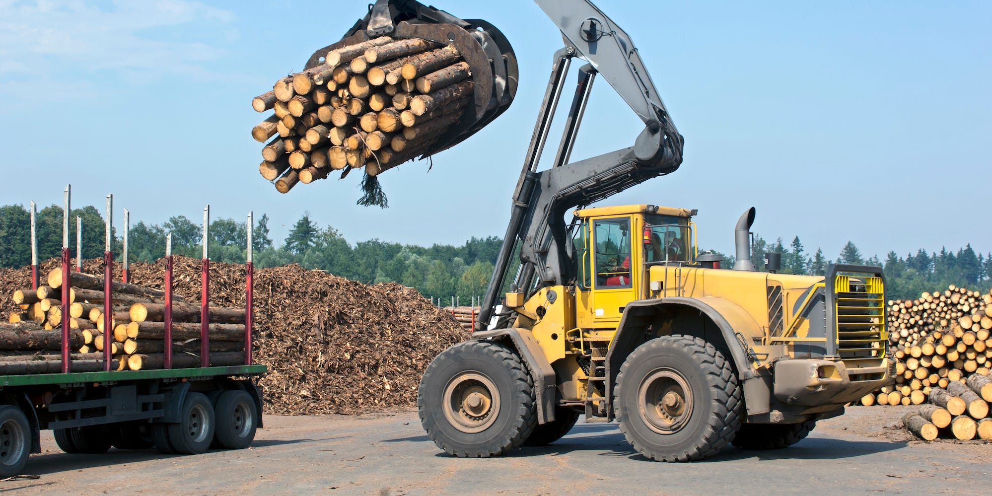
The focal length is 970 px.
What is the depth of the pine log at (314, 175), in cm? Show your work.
Endpoints: (298, 179), (331, 169)
Actual size ≈ 42.7 cm
Size in pixels = √((331 - 298)² + (179 - 169)²) = 34 px
Distance = focal length · actual size / size in pixels = 970 · 42.7 / 34 = 1218.2 cm
